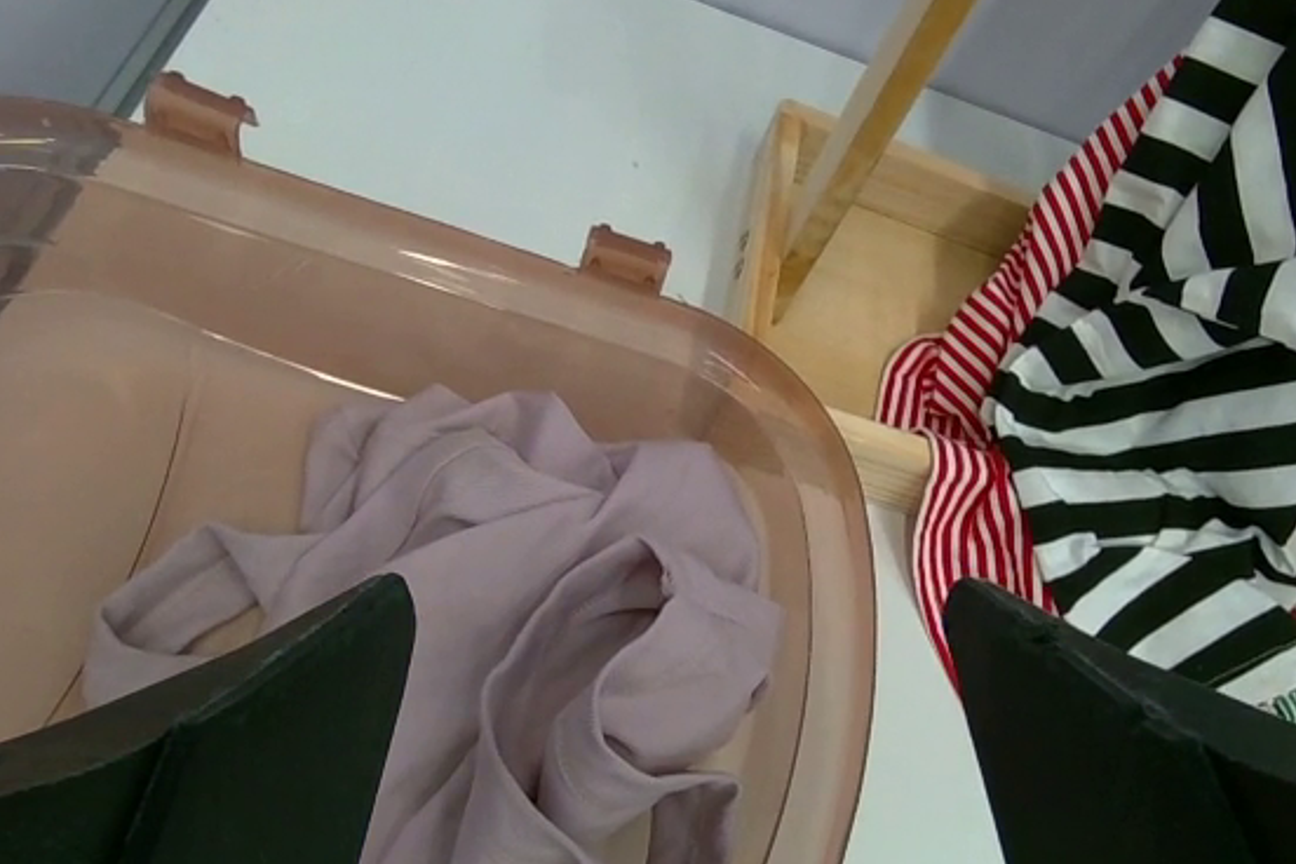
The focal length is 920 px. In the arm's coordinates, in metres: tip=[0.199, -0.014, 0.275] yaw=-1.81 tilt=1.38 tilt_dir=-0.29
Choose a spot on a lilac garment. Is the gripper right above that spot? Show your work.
Lilac garment: at (597, 632)
Spot straight below the gripper: (529, 798)
Error right in the image: about 0.020 m
Error up in the image: about 0.065 m
Image right, in the arm's axes = (cos(yaw), sin(yaw)) = (cos(-1.81), sin(-1.81)) = (-0.237, -0.972)
Image up, in the arm's axes = (-sin(yaw), cos(yaw)) = (0.972, -0.237)
Move = error right * image right + error up * image up = 0.020 * (-0.237, -0.972) + 0.065 * (0.972, -0.237) = (0.058, -0.035) m
New position = tip + move = (0.199, -0.014) + (0.058, -0.035) = (0.257, -0.049) m
Distance to move = sqrt(0.058^2 + (-0.035)^2) = 0.068 m
Lined up (within 0.02 m)? 0.068 >= 0.02, so no
